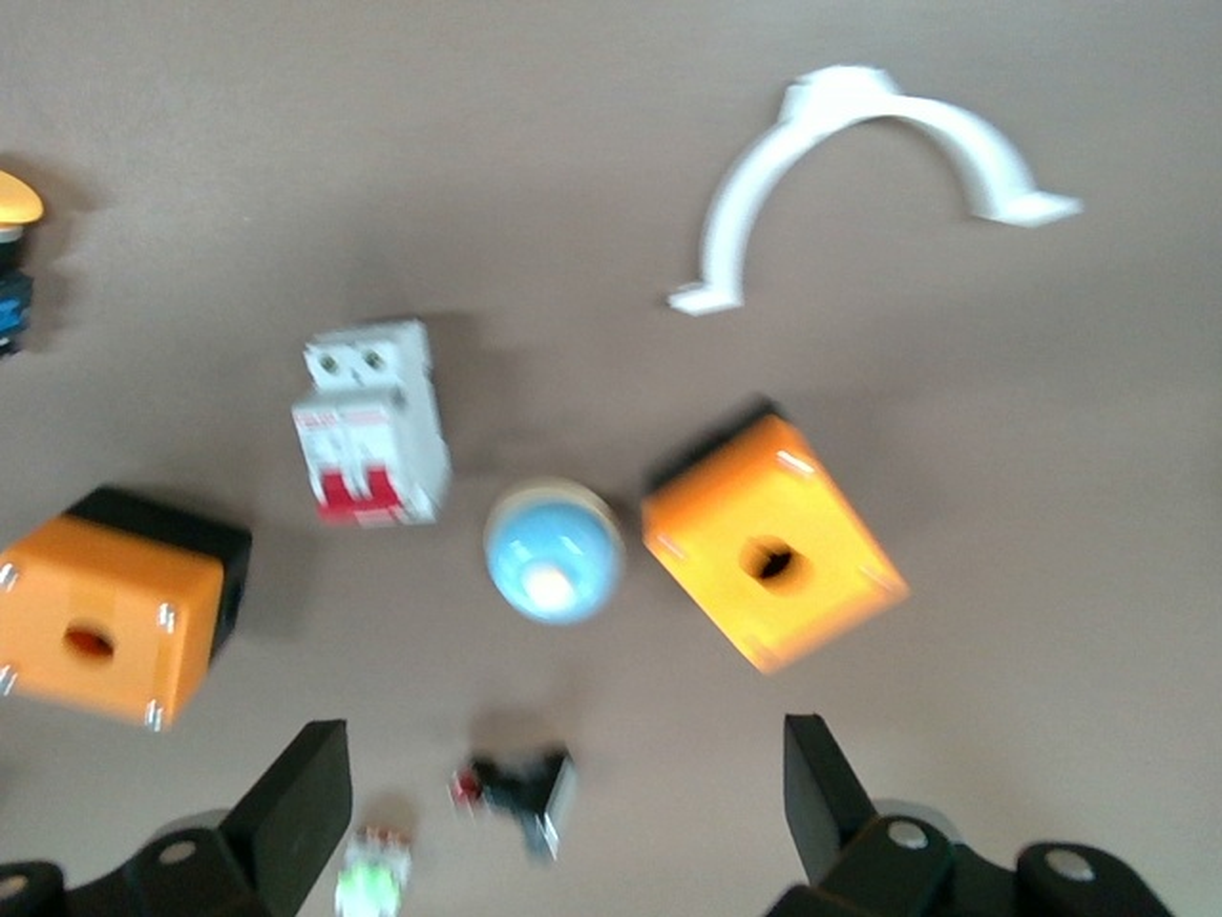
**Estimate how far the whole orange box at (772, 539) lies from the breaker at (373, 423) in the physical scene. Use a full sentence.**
A string stretched from the breaker to the whole orange box would measure 16.0 centimetres.

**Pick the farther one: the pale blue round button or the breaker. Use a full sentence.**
Seen from the camera, of the pale blue round button and the breaker the further one is the pale blue round button.

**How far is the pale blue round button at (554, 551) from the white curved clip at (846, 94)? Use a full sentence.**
A straight line from the pale blue round button to the white curved clip would be 21.5 centimetres long.

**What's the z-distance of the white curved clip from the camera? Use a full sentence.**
The z-distance from the camera to the white curved clip is 27.0 centimetres.

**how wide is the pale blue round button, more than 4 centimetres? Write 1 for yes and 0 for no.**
1

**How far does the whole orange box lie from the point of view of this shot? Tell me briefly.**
The whole orange box sits 29.4 centimetres from the camera.

